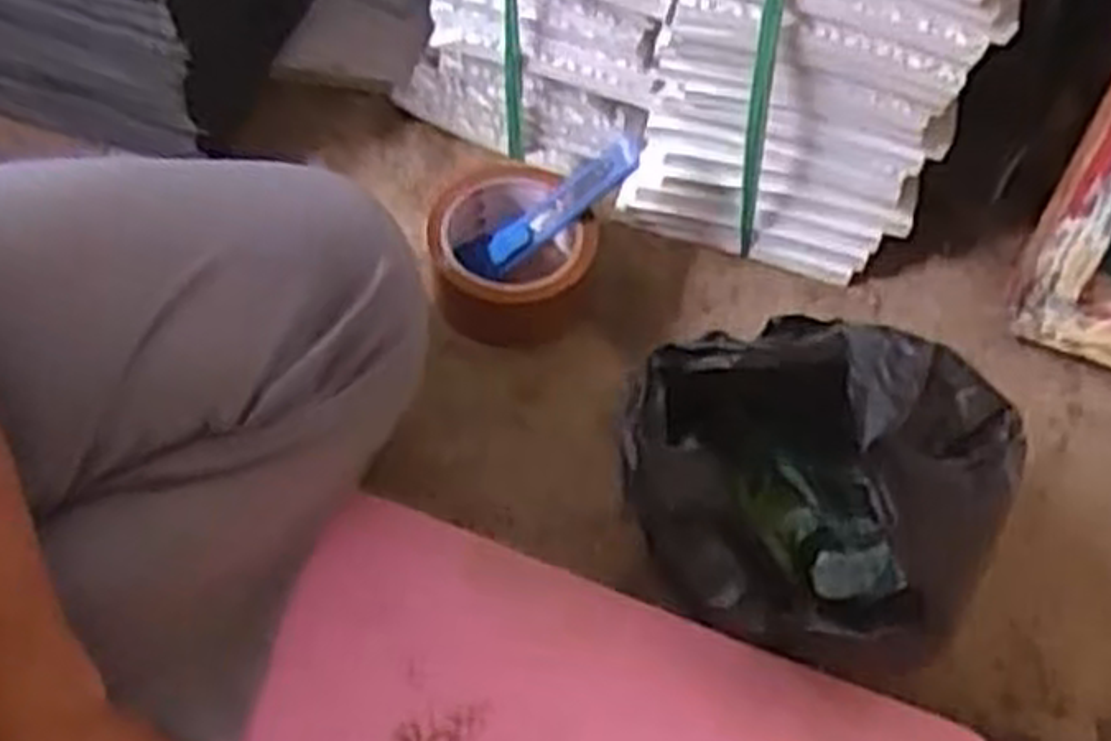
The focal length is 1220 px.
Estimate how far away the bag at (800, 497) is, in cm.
58.9
